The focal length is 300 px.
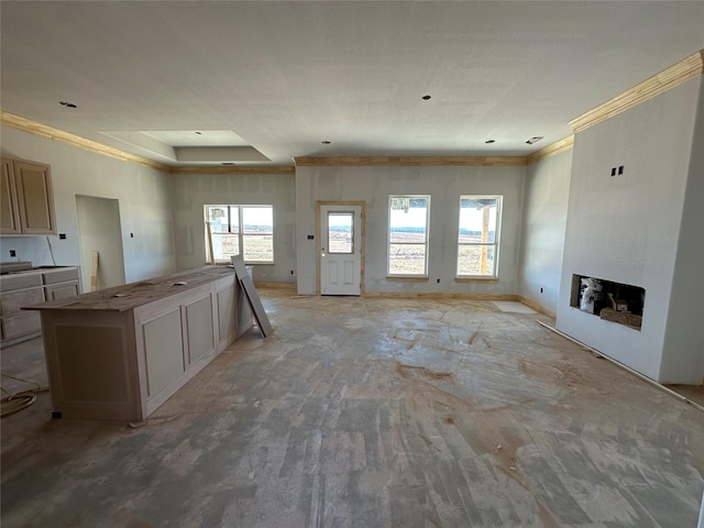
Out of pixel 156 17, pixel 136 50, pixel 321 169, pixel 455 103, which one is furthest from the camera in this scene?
pixel 321 169

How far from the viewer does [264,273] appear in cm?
782

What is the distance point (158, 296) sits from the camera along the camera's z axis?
2.56 m

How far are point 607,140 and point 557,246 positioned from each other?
2007 mm

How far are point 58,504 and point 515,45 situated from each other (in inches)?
170

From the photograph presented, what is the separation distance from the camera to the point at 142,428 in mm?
2250

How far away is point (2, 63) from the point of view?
2.71 meters

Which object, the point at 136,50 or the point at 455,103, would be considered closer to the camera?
the point at 136,50

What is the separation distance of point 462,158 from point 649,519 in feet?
19.4

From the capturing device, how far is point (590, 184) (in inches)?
149

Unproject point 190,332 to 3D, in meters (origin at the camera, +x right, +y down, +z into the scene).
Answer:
(-1.62, 0.69, 2.99)

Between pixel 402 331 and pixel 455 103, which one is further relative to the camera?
pixel 402 331

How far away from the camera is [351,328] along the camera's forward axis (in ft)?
15.1

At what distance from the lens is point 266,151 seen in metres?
5.85

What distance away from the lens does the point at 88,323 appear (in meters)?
2.23

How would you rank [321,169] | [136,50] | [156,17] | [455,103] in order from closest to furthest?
[156,17] < [136,50] < [455,103] < [321,169]

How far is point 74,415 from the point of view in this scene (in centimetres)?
236

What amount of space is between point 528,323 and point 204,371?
4.77 meters

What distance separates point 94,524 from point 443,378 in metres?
2.74

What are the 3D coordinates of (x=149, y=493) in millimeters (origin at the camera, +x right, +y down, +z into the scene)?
(-1161, 1312, 1695)

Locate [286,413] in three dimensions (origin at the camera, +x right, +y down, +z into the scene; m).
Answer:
(-0.55, 1.25, 2.48)

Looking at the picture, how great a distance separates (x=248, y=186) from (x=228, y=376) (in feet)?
18.4

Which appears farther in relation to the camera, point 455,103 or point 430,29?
point 455,103
